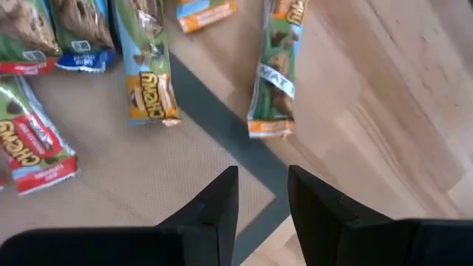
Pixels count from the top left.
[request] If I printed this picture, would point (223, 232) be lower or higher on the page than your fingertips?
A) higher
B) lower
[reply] B
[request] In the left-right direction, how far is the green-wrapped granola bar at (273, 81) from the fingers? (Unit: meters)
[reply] right 0.015 m
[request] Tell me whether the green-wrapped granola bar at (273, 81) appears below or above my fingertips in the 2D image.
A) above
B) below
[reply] A
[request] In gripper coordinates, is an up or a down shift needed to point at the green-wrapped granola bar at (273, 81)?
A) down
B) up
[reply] B
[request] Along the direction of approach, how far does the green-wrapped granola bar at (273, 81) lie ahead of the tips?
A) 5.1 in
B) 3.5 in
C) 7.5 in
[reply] B
